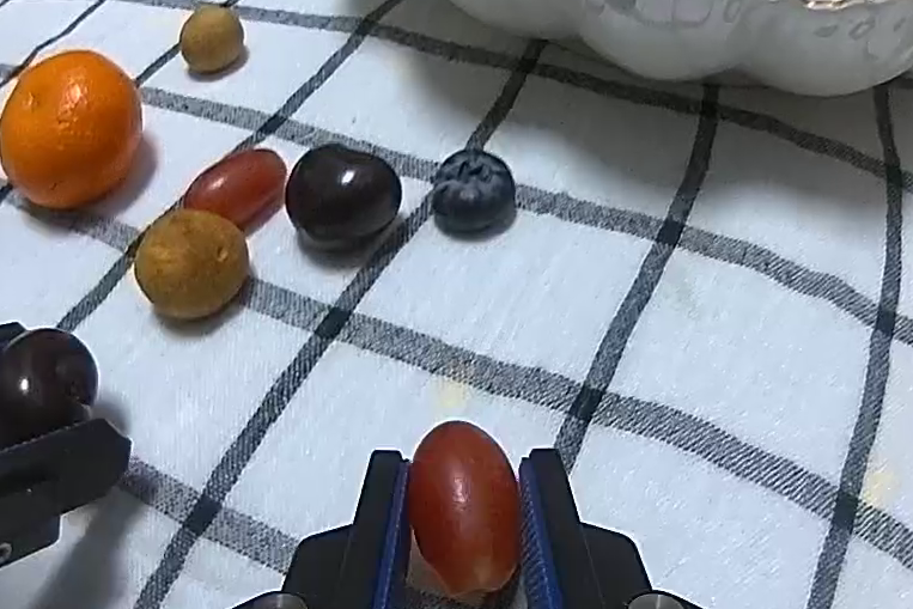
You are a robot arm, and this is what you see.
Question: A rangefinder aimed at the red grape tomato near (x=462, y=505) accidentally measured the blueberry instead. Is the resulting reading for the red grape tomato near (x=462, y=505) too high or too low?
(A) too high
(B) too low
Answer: (A)

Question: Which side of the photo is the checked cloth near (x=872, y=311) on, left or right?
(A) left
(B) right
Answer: (B)

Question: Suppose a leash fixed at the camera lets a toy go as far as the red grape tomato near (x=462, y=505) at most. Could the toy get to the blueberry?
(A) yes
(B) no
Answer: (B)

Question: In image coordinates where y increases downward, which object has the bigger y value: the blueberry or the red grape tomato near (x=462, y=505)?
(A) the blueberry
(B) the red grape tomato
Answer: (B)

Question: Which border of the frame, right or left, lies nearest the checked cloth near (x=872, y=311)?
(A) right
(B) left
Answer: (A)

